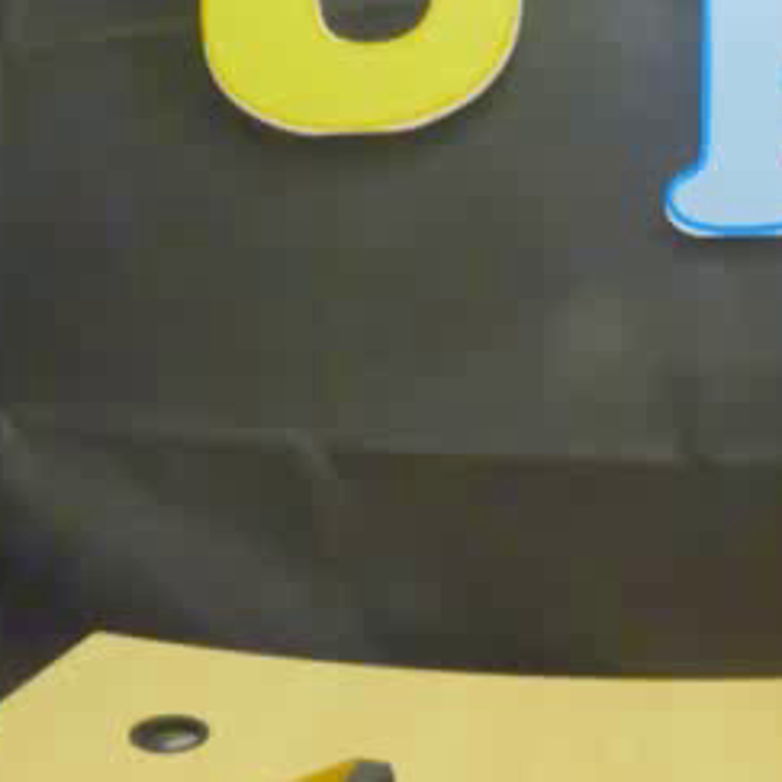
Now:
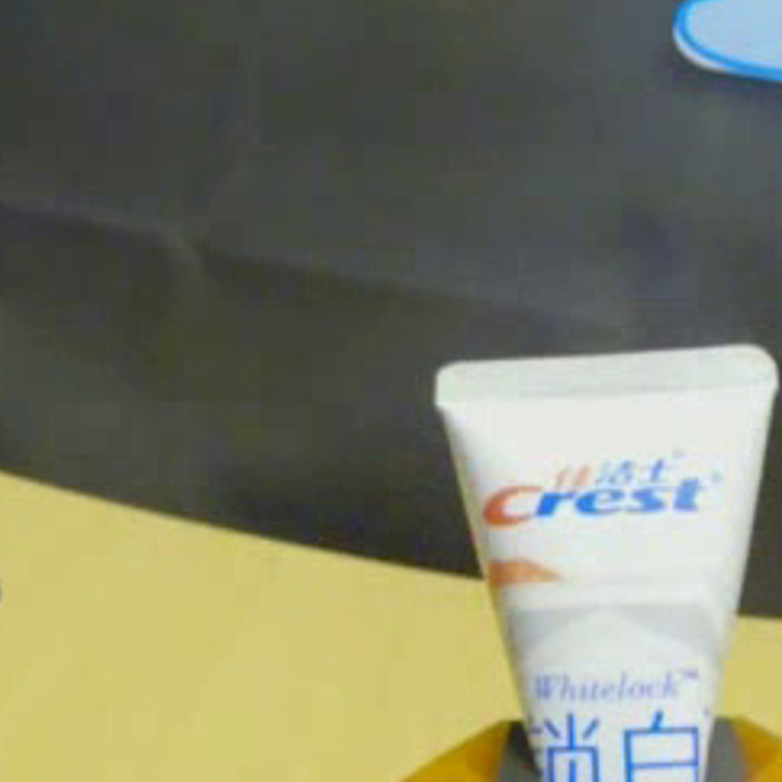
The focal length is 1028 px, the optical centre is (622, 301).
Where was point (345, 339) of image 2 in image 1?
[459, 506]
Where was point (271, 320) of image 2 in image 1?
[398, 492]
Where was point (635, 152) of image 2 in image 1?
[659, 317]
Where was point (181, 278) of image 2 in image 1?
[318, 469]
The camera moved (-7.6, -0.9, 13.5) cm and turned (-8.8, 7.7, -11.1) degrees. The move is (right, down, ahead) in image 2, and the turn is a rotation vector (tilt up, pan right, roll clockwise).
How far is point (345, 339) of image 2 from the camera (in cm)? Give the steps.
Same point in image 1: (459, 506)
Lens distortion: too large to triangulate
Depth ≈ 65.0 cm
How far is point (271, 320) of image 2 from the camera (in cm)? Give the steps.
Same point in image 1: (398, 492)
Lens distortion: too large to triangulate
Depth ≈ 64.6 cm
